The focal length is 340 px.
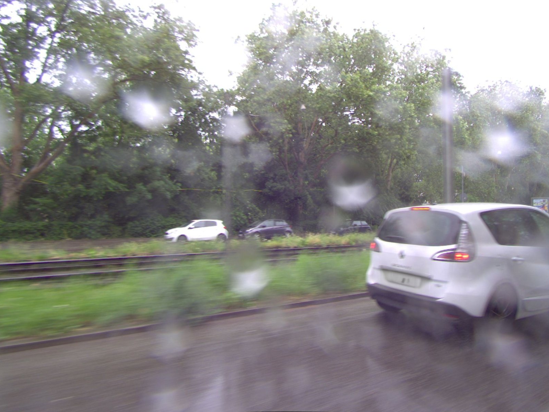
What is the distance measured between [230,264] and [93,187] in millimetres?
18241

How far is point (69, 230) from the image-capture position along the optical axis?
2218 centimetres

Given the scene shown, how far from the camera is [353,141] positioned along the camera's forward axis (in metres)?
28.7

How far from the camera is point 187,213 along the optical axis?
89.1 ft

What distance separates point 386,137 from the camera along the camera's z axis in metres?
24.1

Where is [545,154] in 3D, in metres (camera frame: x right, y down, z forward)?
(38.14, -7.01, 45.90)

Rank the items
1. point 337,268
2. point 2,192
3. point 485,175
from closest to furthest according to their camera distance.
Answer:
point 337,268
point 2,192
point 485,175

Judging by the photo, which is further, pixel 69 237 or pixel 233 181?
pixel 233 181

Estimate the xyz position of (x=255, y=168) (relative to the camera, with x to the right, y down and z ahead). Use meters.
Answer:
(-1.60, -3.04, 28.49)

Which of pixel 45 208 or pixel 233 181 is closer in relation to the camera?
pixel 45 208

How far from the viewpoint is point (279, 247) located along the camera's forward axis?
1509 centimetres

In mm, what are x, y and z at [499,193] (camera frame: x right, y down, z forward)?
(35118, -1868, 51103)

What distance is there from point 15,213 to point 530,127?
2213 inches

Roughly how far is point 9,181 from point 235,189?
14.8 meters

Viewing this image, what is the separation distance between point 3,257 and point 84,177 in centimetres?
1575

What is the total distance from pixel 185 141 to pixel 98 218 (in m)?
8.45

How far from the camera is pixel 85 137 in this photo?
2413 cm

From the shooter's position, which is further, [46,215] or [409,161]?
[409,161]

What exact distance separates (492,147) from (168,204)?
52.6 metres

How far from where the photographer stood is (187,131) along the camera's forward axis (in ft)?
91.6

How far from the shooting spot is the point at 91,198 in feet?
76.9

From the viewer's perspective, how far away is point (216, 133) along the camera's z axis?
2759 centimetres

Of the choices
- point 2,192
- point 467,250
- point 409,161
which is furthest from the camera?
point 409,161
